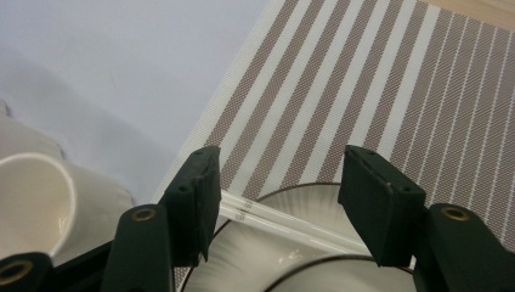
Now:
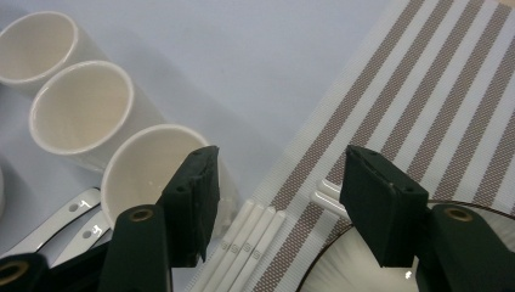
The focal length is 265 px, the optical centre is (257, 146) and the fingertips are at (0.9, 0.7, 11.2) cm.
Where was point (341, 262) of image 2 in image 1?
[230, 253]
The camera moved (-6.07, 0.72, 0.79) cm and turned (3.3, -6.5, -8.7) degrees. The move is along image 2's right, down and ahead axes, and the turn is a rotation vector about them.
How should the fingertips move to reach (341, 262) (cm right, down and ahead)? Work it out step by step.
Same point in image 1: (230, 253)
Lens distortion: small
Corrected for the turn = (230, 253) rotated by (-3.3, 6.5, 8.7) degrees = (242, 267)
Shift in x = 242 - 341 = -99 px
Pixels from centre = 242 - 257 = -15 px
Depth = (focal length * move right - pixels from centre * move ahead) / shift = (265 * (-6.07) - (-15) * 0.79) / (-99) = (-1608.55 - (-11.85)) / (-99) = -1596.7 / (-99) = 16.1 cm
Right of the camera = (x - centre x) * depth / focal length = (341 - 257) * 16.1 / 265 = 5.1 cm
Down from the camera = (y - centre y) * depth / focal length = (262 - 146) * 16.1 / 265 = 7.0 cm
From the fingertips = (right, down, depth) - fingertips = (5.1, 7.0, 16.1) - (0.9, 0.7, 11.2) = (4.2, 6.3, 4.9) cm
Between the fingers? no
